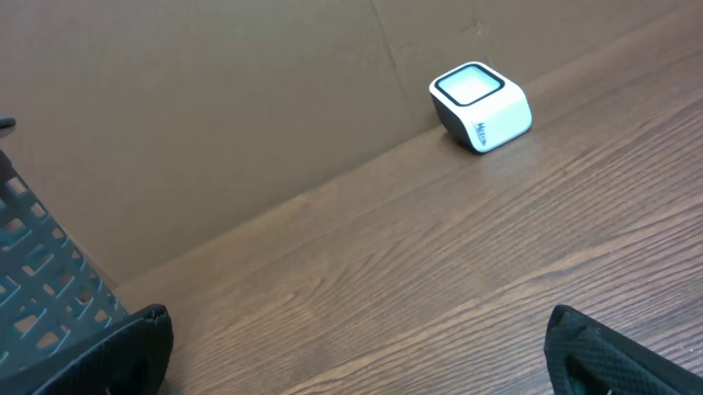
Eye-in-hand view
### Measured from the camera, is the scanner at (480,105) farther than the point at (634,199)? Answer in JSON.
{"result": true}

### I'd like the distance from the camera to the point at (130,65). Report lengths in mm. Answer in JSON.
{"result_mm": 534}

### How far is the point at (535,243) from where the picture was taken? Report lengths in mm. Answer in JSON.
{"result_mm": 317}

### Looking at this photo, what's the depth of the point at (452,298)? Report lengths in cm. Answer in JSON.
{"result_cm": 31}

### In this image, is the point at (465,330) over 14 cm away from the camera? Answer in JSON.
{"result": true}

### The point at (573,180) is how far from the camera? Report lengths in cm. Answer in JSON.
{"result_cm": 36}

